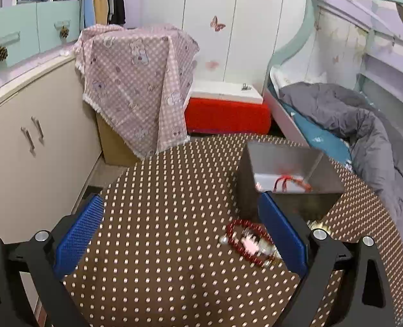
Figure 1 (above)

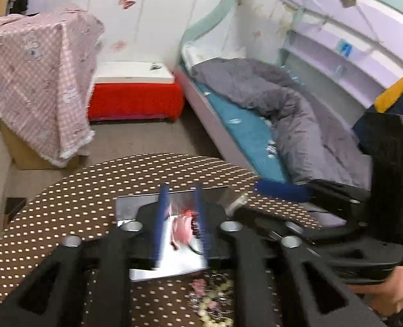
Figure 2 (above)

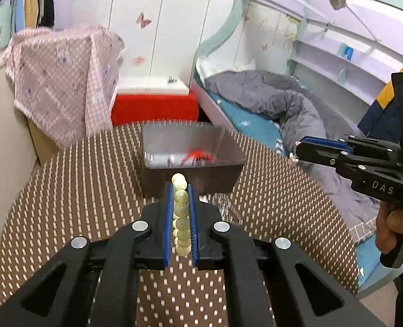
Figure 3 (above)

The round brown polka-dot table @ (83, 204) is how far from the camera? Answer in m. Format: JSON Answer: {"answer_m": 0.23}
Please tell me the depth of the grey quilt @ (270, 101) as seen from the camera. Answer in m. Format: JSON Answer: {"answer_m": 1.18}
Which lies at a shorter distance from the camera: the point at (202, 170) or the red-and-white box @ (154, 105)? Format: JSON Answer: {"answer": "point at (202, 170)"}
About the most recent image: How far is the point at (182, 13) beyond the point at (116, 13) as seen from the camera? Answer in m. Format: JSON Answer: {"answer_m": 0.18}
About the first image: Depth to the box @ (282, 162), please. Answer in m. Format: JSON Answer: {"answer_m": 0.30}
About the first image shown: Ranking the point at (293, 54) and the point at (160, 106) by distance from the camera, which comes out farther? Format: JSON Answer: {"answer": "point at (293, 54)"}
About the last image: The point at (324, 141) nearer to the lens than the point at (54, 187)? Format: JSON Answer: {"answer": true}
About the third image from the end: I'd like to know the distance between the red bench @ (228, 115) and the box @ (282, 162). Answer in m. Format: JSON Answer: {"answer_m": 1.18}
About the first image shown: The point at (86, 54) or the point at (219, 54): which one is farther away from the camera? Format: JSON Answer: {"answer": "point at (219, 54)"}
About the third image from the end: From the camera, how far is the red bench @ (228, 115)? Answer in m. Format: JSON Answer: {"answer_m": 1.42}
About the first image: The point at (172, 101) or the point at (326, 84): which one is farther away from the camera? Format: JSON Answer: {"answer": "point at (326, 84)"}
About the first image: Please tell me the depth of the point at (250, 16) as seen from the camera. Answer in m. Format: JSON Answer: {"answer_m": 1.20}
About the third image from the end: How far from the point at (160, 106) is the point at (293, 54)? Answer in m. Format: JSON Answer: {"answer_m": 1.30}
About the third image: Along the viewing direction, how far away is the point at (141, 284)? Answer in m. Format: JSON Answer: {"answer_m": 0.18}
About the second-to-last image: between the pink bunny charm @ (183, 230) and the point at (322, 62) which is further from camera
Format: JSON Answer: {"answer": "point at (322, 62)"}
